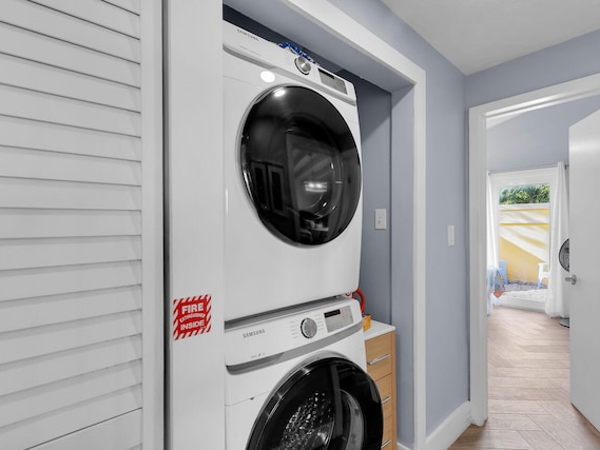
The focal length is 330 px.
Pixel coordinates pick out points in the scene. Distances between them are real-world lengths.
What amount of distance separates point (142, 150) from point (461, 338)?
2283mm

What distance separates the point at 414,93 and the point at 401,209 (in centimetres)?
62

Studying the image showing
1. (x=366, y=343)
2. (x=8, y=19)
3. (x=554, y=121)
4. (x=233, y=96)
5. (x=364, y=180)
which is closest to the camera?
(x=8, y=19)

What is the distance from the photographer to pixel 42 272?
0.52m

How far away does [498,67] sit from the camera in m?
2.17

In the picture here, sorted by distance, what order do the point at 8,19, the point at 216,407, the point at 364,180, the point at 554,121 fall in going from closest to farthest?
the point at 8,19, the point at 216,407, the point at 364,180, the point at 554,121

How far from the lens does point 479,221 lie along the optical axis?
223 cm

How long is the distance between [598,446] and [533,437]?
0.32 m

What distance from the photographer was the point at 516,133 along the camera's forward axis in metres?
5.18

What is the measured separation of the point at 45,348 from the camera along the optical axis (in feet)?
1.69

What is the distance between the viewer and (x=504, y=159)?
5.33 metres

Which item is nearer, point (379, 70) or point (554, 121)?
point (379, 70)

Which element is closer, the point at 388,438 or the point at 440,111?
the point at 388,438

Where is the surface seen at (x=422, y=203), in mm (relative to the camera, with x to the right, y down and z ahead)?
(658, -114, 1780)

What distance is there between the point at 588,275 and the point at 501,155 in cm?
375

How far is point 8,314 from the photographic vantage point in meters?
0.48

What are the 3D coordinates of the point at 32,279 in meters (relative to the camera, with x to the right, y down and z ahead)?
(-0.42, 0.09, 0.50)

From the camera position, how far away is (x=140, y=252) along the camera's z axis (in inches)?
24.4

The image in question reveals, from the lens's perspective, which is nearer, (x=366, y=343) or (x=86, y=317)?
(x=86, y=317)

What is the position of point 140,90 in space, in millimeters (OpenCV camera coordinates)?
(-307, -260, 623)

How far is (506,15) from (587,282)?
69.4 inches

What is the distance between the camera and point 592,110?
168 inches

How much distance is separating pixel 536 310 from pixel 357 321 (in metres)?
5.12
